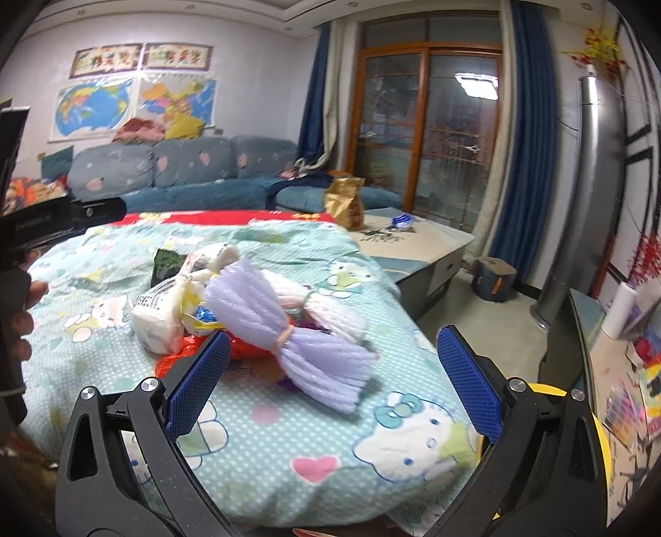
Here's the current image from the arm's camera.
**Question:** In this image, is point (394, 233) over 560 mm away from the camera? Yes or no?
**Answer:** yes

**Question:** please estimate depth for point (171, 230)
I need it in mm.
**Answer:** 500 mm

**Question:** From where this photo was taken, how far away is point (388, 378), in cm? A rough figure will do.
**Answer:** 23 cm

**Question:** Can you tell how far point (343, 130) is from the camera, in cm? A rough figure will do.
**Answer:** 263 cm

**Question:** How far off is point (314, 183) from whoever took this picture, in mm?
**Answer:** 2273 mm

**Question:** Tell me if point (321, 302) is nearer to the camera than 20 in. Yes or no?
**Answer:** yes

